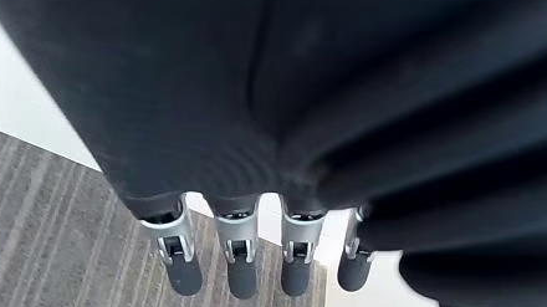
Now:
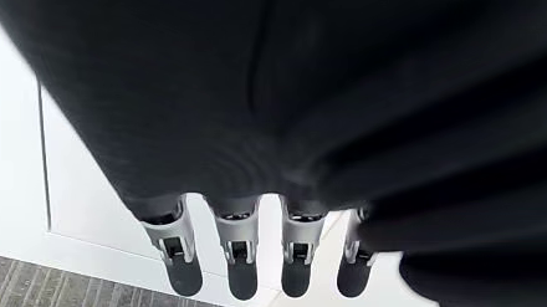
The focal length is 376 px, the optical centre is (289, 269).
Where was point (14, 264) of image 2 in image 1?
hidden
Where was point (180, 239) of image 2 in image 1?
on the gripper
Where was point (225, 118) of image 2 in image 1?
on the gripper
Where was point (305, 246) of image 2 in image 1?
on the gripper
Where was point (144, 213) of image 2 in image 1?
on the gripper
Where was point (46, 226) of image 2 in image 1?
hidden
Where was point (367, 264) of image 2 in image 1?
on the gripper
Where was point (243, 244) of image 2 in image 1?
on the gripper
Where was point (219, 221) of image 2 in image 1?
on the gripper
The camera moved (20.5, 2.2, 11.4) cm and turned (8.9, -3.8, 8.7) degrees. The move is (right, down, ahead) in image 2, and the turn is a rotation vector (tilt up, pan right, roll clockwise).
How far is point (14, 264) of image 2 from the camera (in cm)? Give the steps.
In image 1: hidden, so can't triangulate
Estimated depth ≈ 59.9 cm
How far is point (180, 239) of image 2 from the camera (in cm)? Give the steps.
In image 1: it moves with the camera, so can't triangulate
Estimated depth ≈ 13.1 cm
